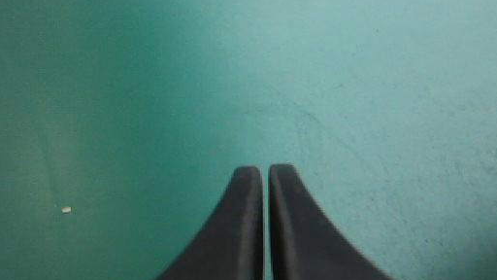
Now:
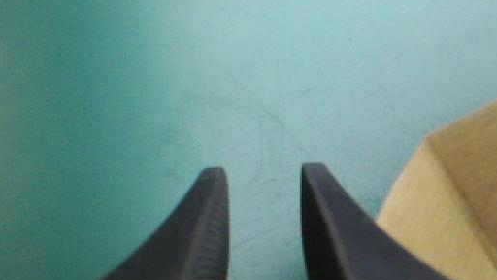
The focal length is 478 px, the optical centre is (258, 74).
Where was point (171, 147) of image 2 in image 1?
[218, 154]
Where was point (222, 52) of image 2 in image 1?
[256, 63]
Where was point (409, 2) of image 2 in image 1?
out of view
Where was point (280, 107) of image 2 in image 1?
[314, 105]
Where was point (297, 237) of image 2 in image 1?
[342, 223]
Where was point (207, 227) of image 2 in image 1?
on the gripper
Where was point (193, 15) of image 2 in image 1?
[226, 33]
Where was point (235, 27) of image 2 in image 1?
[265, 38]
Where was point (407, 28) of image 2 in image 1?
[432, 13]
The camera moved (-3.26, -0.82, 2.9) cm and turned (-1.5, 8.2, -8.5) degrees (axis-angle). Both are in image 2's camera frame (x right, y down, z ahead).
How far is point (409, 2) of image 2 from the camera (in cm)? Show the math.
Match in image 1: out of view, so can't triangulate
Depth ≈ 46.5 cm
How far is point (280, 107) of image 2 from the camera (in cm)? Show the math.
Match in image 1: (314, 105)
Lens distortion: small
Corrected for the turn = (314, 105) rotated by (1.5, -8.2, 8.5) degrees = (241, 95)
Disparity in x = 241 − 280 = -39 px
Pixels from centre = 241 − 258 = -17 px
Depth = (focal length × move right − pixels from centre × move ahead) / disparity = (478 × (-3.26) − (-17) × 2.9) / (-39) = (-1558.28 − (-49.3)) / (-39) = -1508.98 / (-39) = 38.7 cm
